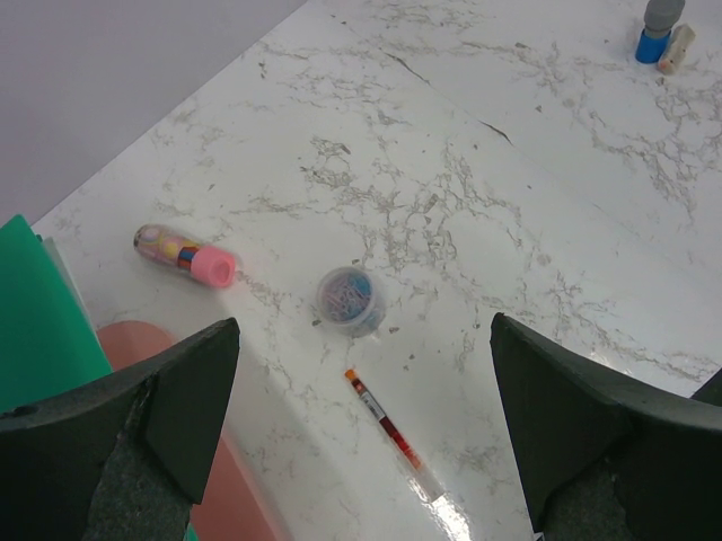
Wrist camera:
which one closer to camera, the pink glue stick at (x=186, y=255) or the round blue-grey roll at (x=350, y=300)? The round blue-grey roll
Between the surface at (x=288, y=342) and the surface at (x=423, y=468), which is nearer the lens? The surface at (x=423, y=468)
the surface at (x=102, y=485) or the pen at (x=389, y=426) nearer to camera The surface at (x=102, y=485)
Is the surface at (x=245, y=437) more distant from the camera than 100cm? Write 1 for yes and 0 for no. 0
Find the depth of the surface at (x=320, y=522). Around 40.6cm
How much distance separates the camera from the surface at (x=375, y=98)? Around 56.9cm
